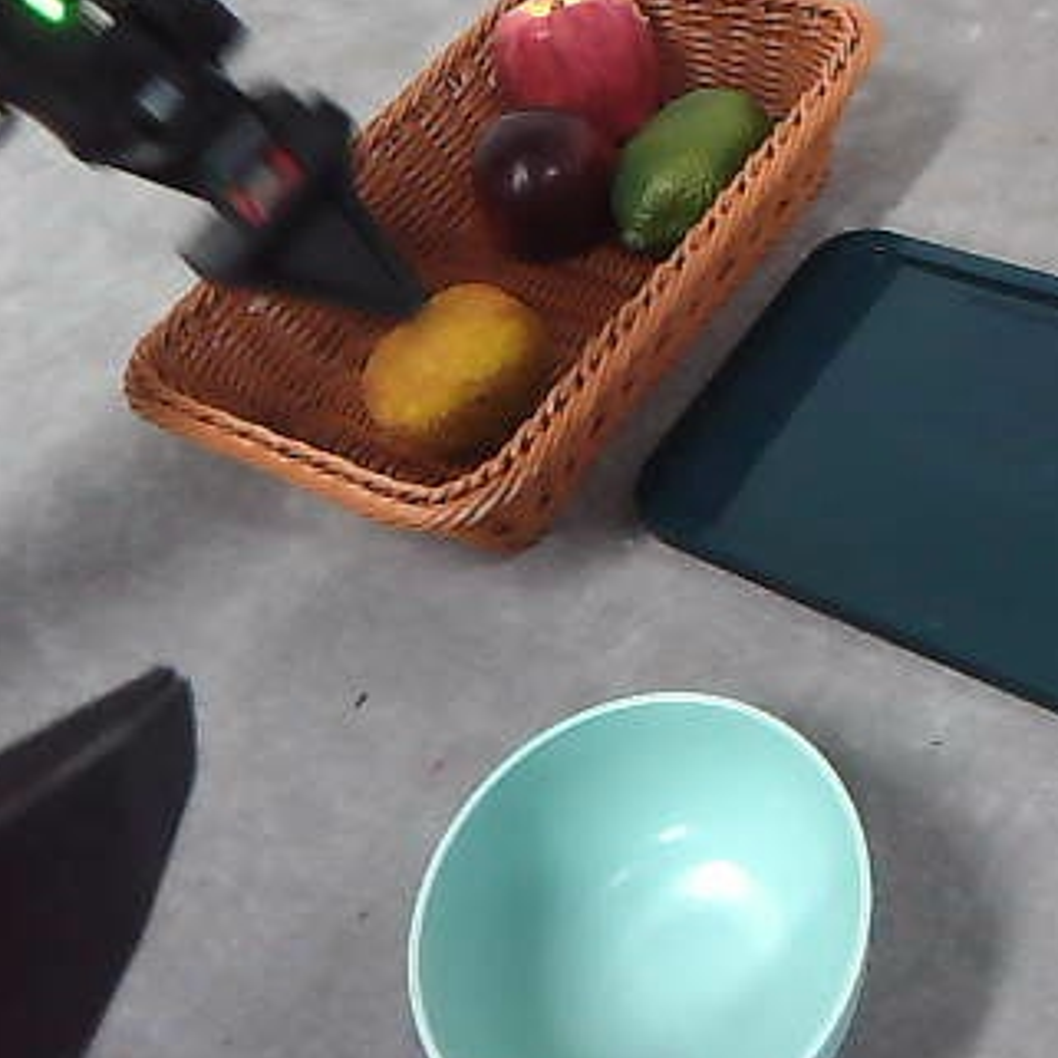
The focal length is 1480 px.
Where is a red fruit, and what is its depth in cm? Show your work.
Location: (575, 44)
Edges: (492, 57), (654, 57)
Size in pixels = 654 - 492 = 162 px
Actual size ≈ 7.0 cm
Distance from the camera = focal length · actual size / size in pixels = 1480 · 7.0 / 162 = 64.0 cm
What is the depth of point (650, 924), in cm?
42.3
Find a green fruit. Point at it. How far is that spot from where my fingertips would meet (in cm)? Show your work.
Where the fingertips would meet: pixel (750, 711), depth ≈ 12.3 cm
Green fruit: pixel (700, 136), depth ≈ 58.6 cm
Forward = object depth - fingertip depth = 58.6 - 12.3 = 46.3 cm
Right of the fingertips ≈ -1.6 cm
Down from the fingertips ≈ -11.6 cm
Straight-line distance = √(forward² + right² + down²) = √(46.3² + (-1.6)² + (-11.6)²) = 47.8 cm
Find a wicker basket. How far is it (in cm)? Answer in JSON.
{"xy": [245, 374], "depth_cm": 58.8}
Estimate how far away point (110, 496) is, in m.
0.603
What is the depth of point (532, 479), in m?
0.491
